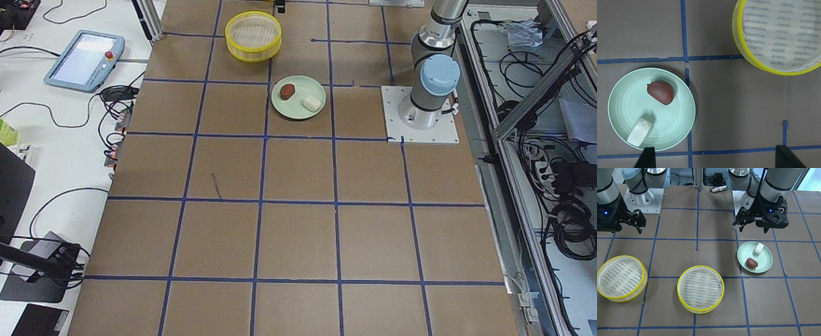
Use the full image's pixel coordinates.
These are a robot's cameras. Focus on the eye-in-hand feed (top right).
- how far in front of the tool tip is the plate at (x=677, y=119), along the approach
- 31.5 centimetres
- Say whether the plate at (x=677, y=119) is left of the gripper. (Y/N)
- Y
